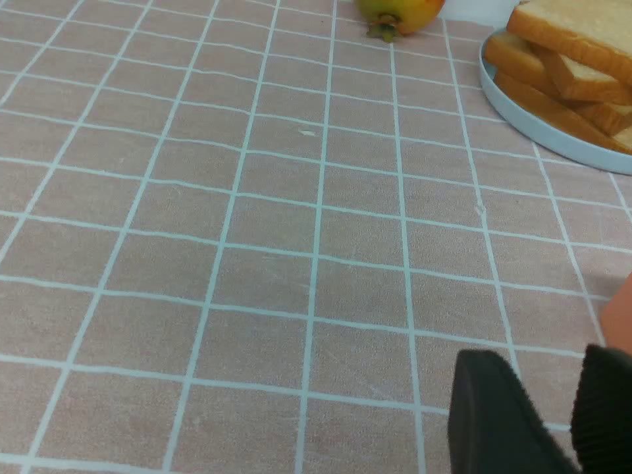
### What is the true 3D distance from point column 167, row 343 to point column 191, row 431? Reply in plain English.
Somewhere around 4.3 centimetres.

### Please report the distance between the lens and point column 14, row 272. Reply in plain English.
It's about 27.2 centimetres away.

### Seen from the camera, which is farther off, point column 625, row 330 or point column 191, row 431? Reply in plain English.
Point column 625, row 330 is the farther one.

